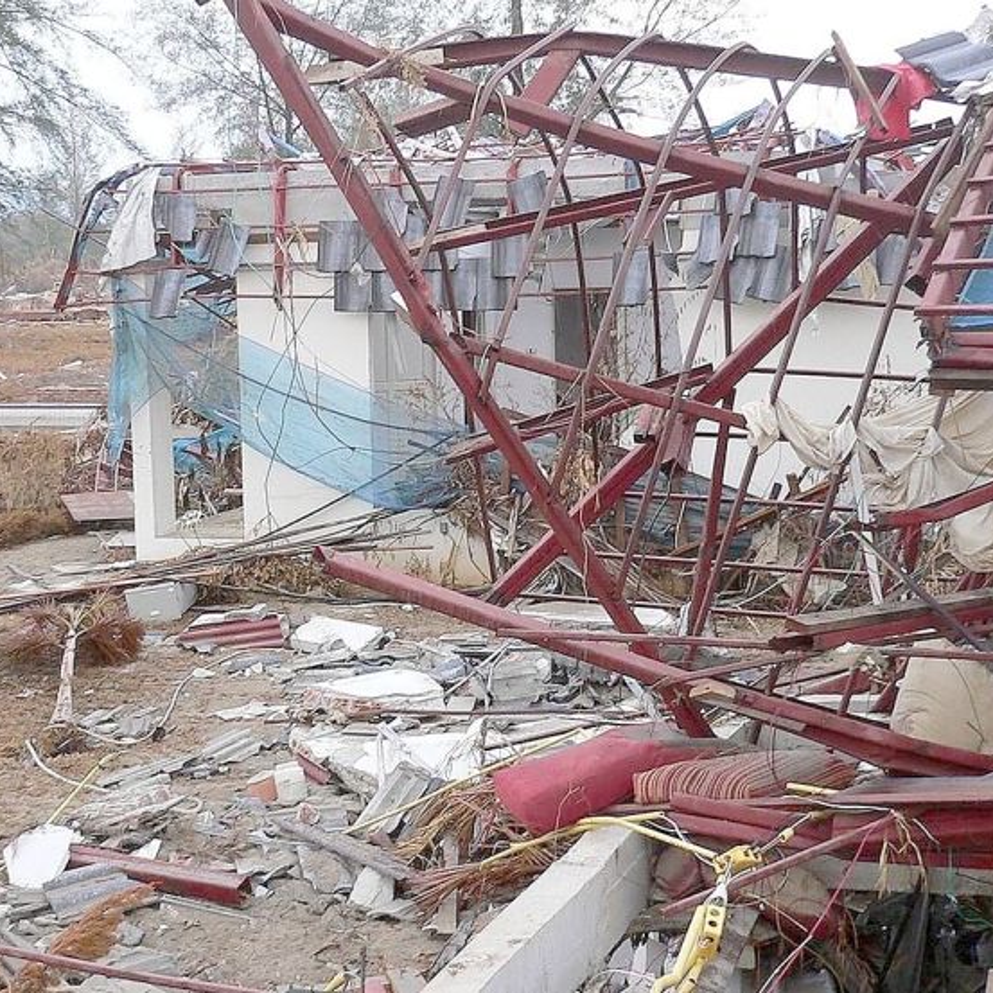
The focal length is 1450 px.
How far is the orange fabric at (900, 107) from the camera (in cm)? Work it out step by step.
Opposite edges: (914, 65), (870, 139)
Physical size ≈ 32.0 cm
Size in pixels = sqrt((914 - 870)^2 + (139 - 65)^2) = 86 px
Depth = focal length * physical size / size in pixels = 1450 * 32.0 / 86 = 539.5 cm
